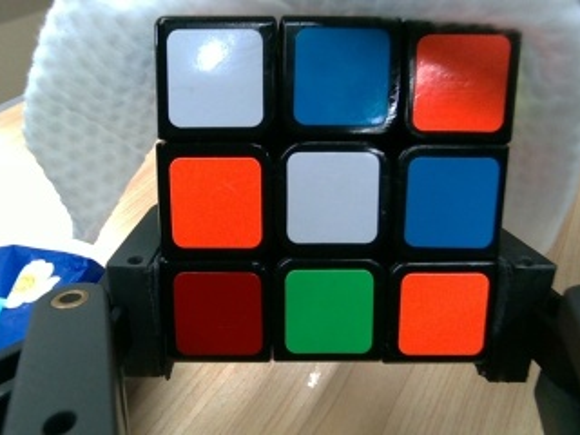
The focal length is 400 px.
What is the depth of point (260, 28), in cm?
6.3
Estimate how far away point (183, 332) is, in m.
0.075
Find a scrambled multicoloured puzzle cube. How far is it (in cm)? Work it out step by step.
Position in the image: (336, 116)
Opposite edges: (158, 188), (502, 188)
Size in pixels = 502 - 158 = 344 px
Real size ≈ 6.0 cm
Depth = focal length × real size / size in pixels = 400 × 6.0 / 344 = 7.0 cm
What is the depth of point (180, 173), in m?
0.069
